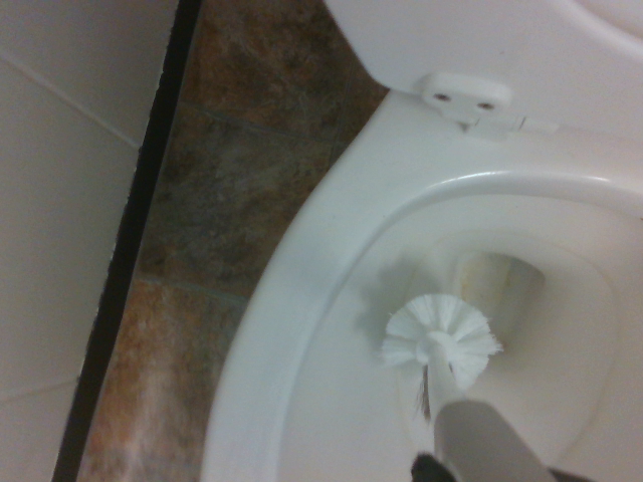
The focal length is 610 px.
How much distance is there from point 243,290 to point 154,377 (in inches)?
5.28

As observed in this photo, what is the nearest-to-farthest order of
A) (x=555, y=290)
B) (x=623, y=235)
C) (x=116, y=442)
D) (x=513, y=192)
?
(x=513, y=192)
(x=623, y=235)
(x=555, y=290)
(x=116, y=442)

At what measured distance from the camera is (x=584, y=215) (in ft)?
1.327

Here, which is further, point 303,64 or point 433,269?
point 303,64

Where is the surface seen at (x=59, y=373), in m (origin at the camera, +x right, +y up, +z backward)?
(-0.233, -0.123, -0.543)

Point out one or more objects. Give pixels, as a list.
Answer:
- bristles [439,340]

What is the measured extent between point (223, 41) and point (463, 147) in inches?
17.85

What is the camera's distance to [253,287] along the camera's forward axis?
2.225 ft

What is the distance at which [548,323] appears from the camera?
21.14 inches

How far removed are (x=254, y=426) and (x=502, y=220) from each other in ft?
0.784

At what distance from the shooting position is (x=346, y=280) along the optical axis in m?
0.320

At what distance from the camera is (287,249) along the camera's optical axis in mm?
317

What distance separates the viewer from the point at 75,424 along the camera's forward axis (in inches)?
24.20

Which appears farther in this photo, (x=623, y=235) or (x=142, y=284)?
(x=142, y=284)

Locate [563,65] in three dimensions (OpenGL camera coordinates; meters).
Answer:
(0.092, 0.065, -0.235)

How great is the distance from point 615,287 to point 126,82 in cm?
43.9

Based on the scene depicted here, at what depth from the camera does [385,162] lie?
321 mm

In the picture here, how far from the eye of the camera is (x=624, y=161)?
1.031 ft
